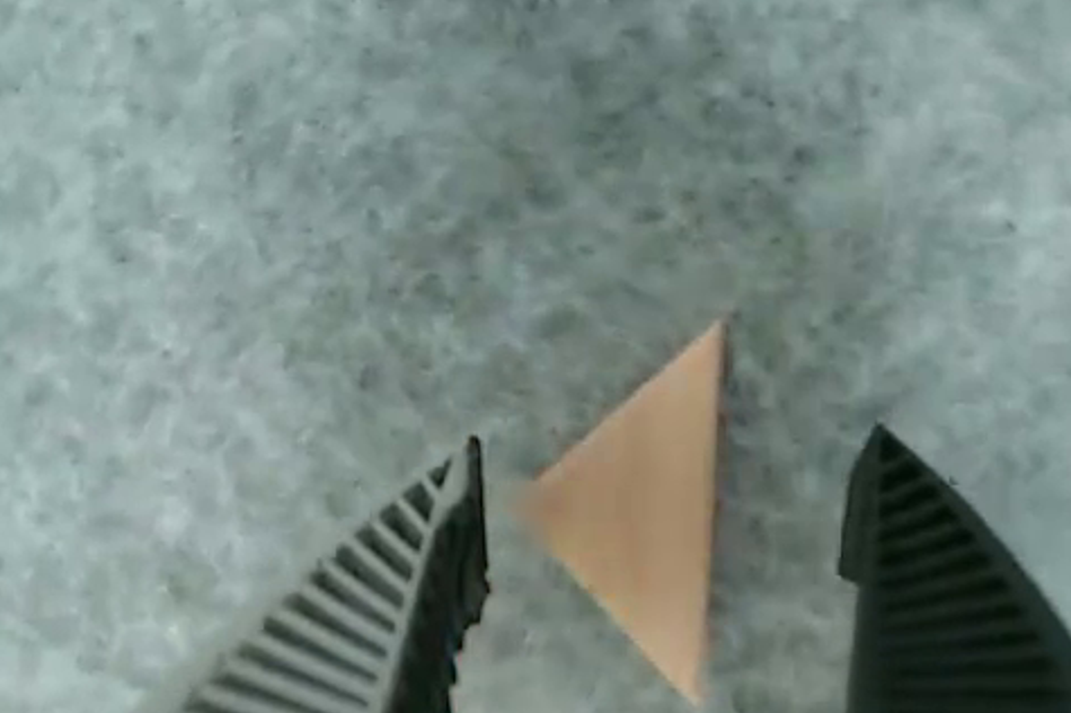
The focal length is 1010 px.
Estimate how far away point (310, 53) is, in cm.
13.6
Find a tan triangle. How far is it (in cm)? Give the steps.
Position in the image: (645, 502)
Endpoints: (517, 500), (713, 512)
Size in the image = √((713 − 517)² + (512 − 500)²) = 196 px
Real size ≈ 2.6 cm
Depth = focal length × real size / size in the image = 1010 × 2.6 / 196 = 13.4 cm
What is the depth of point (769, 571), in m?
0.133
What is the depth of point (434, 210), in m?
0.135
